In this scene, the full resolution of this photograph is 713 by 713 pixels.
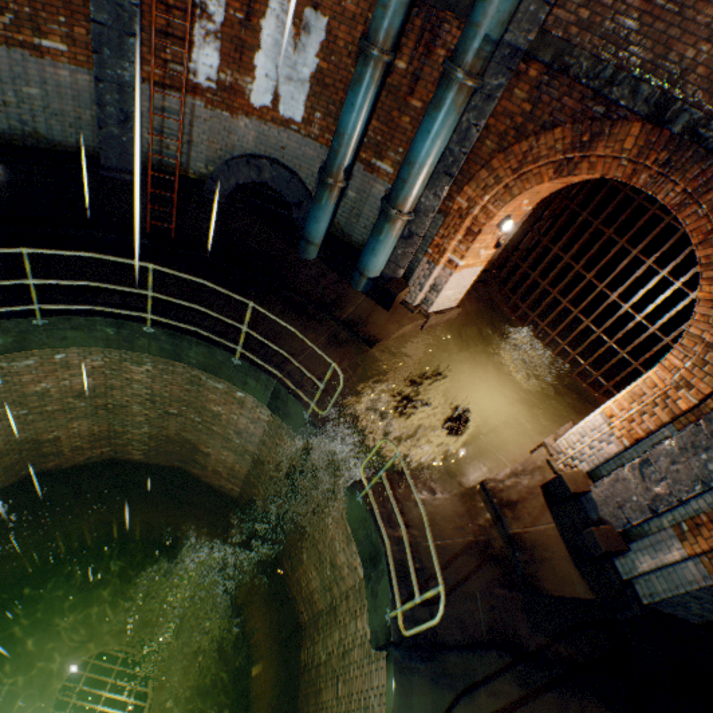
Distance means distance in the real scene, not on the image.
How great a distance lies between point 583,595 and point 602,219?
665 centimetres

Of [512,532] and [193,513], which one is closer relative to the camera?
[512,532]

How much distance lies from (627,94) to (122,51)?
7.19 metres

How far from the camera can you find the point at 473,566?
5.87 m

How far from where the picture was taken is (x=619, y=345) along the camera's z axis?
12.0 meters

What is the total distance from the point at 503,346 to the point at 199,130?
25.1ft

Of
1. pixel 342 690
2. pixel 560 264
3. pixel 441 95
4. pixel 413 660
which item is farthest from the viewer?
pixel 560 264

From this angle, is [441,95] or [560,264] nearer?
[441,95]

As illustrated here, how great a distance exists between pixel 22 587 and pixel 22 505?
13.9ft

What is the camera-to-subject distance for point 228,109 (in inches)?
290

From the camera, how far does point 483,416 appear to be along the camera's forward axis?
8165 mm

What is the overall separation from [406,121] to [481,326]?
4707mm

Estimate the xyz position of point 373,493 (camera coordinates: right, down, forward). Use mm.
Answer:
(216, 1916, 6062)

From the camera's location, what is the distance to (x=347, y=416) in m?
7.19

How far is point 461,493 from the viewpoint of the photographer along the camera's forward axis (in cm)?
657

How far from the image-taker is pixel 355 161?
769cm

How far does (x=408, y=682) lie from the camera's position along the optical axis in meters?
5.10

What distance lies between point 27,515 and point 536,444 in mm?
11583

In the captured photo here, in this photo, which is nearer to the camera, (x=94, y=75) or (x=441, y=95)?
(x=441, y=95)

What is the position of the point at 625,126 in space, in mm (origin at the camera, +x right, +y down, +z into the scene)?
(3337, -2880, 5530)

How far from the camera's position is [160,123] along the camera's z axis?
7.43 meters

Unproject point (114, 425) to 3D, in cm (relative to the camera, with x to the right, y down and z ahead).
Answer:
(-516, 146, 884)

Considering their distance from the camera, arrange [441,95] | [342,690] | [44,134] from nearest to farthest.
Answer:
[441,95], [342,690], [44,134]
